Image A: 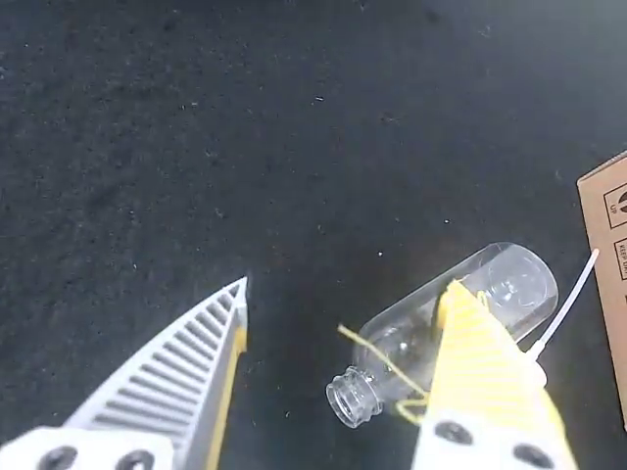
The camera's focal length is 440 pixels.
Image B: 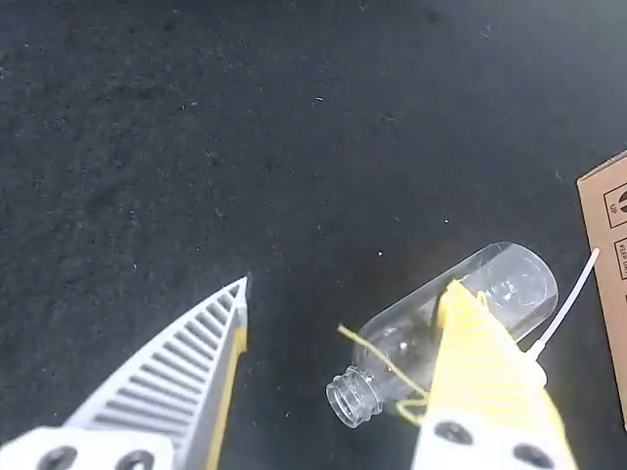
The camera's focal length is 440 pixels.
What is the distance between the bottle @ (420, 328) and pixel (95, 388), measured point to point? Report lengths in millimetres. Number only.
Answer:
121
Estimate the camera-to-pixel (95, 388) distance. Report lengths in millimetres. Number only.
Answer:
162
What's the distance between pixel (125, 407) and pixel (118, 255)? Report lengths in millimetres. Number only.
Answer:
110
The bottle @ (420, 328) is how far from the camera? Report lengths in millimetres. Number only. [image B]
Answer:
168
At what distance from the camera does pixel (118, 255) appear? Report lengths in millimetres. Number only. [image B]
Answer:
183
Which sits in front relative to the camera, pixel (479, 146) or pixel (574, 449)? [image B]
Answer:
pixel (574, 449)
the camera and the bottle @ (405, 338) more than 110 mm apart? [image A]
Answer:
yes
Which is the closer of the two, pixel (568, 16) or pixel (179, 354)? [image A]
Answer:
pixel (179, 354)
